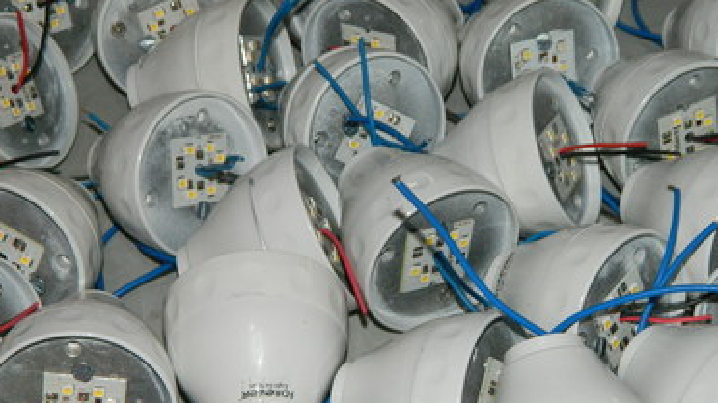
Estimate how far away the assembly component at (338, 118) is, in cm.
60.7
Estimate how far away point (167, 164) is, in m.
0.573
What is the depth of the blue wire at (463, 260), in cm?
48.1
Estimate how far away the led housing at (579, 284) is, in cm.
52.7
